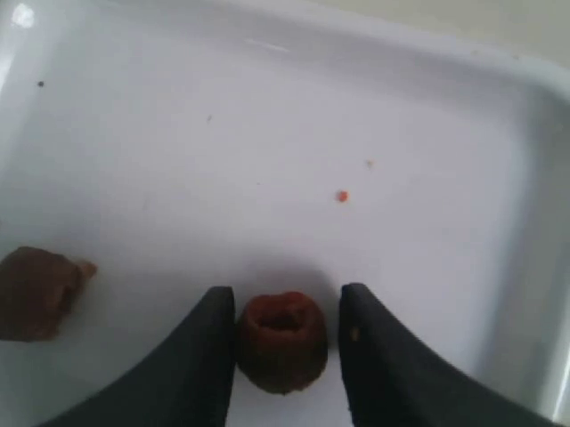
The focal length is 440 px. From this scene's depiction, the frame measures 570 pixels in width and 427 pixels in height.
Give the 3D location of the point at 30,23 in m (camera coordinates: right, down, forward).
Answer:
(-0.083, -0.057, 0.146)

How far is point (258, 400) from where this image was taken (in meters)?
0.13

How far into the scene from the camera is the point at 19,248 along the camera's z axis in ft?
0.42

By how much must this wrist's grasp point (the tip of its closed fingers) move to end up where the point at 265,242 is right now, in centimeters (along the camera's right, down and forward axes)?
(-0.7, -2.0, 1.3)

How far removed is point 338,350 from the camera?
0.12 metres

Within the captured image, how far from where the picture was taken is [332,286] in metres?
0.13

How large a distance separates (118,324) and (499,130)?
0.13m

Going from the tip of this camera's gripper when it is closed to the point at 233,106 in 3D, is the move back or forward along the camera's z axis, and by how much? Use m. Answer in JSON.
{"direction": "forward", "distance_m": 0.019}

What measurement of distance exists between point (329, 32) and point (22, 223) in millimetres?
114

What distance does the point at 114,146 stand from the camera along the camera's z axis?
14.2 centimetres

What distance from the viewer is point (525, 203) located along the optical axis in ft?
0.41

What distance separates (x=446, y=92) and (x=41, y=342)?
5.70 inches

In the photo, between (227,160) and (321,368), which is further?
(227,160)

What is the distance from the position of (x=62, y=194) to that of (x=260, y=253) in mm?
67

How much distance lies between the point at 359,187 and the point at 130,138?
7.4 cm

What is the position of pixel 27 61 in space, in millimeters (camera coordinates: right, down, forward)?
(-85, -45, 147)

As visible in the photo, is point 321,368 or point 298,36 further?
point 298,36

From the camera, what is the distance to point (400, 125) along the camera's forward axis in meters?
0.13

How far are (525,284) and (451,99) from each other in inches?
2.23

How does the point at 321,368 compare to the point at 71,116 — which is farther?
the point at 71,116

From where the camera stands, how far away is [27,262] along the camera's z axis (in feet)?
0.41

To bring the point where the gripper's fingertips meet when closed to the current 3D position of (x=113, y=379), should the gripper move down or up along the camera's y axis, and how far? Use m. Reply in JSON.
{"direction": "down", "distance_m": 0.022}

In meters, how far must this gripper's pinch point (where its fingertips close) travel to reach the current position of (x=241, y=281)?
0.02

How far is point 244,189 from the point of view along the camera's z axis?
0.446ft

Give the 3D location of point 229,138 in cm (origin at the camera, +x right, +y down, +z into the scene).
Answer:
(-1.7, -1.8, 13.8)
